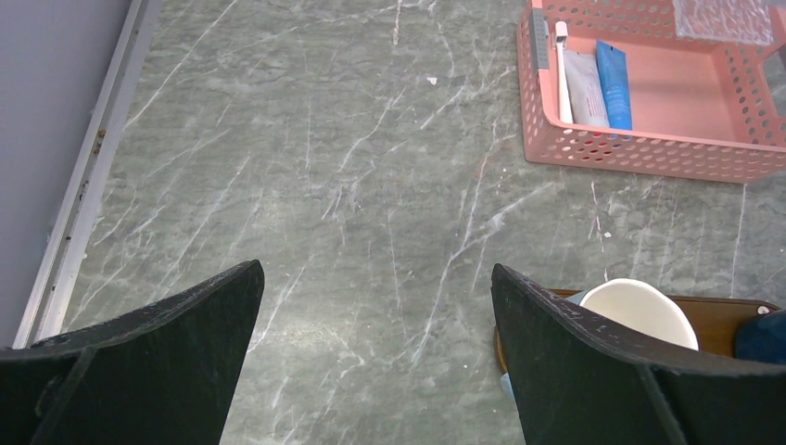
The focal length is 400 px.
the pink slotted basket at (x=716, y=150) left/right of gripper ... Right
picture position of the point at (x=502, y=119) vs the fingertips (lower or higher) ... Higher
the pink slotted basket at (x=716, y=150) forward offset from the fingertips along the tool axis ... 22.5 cm
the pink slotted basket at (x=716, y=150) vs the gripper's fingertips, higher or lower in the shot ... Higher
